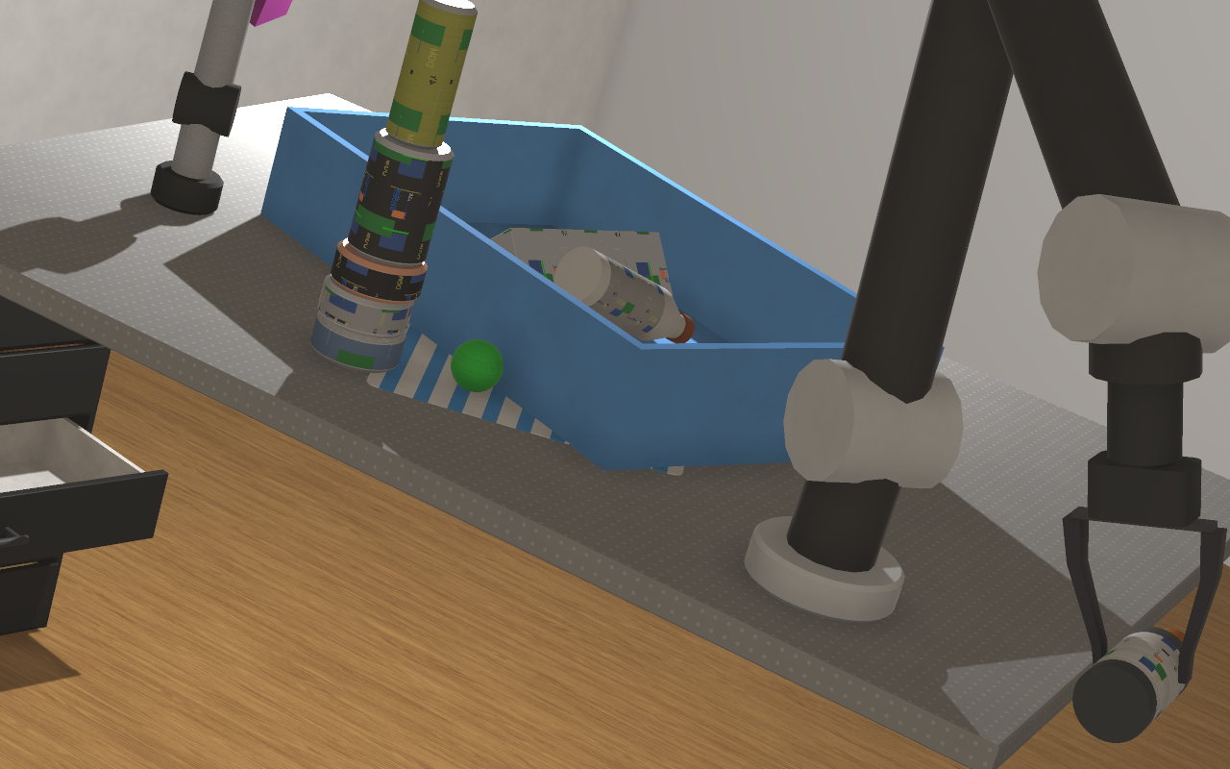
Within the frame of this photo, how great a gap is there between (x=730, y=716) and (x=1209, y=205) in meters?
1.837

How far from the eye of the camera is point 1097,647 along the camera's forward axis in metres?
1.987

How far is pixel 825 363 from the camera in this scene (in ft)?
7.424

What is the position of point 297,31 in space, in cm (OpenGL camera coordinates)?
(-65.6, 73.0, -565.1)

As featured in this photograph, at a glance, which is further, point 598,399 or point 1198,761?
point 1198,761

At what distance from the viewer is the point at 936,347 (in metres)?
2.254

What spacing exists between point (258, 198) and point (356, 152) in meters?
0.212

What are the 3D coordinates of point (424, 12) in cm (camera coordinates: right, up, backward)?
(-16.9, 32.8, -241.6)

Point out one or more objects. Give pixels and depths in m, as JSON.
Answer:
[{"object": "bottle", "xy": [1130, 684], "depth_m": 1.913}]

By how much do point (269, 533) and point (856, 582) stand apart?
2.267m

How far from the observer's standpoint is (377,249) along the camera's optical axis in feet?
8.117

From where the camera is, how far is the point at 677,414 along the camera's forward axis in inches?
97.81

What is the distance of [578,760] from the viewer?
13.075ft

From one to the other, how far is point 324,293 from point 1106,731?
90.5 cm

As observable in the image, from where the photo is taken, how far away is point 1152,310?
1867 mm

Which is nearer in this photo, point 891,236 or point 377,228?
point 891,236

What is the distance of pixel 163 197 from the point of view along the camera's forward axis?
279.0 cm

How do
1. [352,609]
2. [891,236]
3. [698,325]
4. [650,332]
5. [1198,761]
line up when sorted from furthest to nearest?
[1198,761], [352,609], [698,325], [650,332], [891,236]
